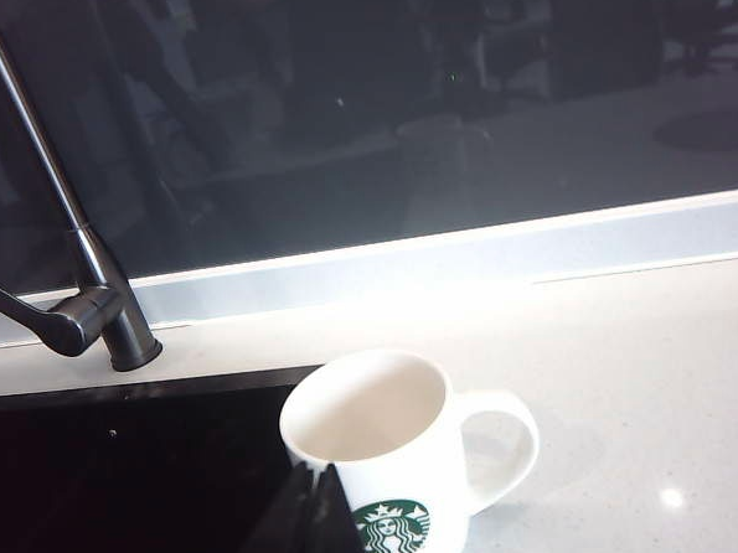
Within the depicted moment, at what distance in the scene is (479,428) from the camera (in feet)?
1.204

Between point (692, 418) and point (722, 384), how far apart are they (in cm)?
3.8

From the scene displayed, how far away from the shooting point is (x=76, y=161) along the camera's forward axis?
0.549 metres

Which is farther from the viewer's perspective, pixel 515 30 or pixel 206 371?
pixel 206 371

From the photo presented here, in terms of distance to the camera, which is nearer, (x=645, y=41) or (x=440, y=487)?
(x=440, y=487)

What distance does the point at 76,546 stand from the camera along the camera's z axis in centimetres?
35.5

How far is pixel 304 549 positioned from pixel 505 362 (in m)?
0.363

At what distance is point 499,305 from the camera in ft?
1.638

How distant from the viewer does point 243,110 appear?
1.644ft

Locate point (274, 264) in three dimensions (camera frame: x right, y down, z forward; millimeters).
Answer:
(-93, -12, 555)

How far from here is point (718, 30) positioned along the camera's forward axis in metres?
0.417

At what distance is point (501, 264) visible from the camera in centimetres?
51.5

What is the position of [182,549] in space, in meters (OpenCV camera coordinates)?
(-0.108, 0.159, 0.333)

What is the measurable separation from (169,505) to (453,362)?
0.222 metres

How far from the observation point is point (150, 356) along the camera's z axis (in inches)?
21.73

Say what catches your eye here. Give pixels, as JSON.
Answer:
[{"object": "mug", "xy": [396, 450]}]

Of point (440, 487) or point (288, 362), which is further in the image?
point (288, 362)

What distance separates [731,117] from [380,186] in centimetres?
28.8
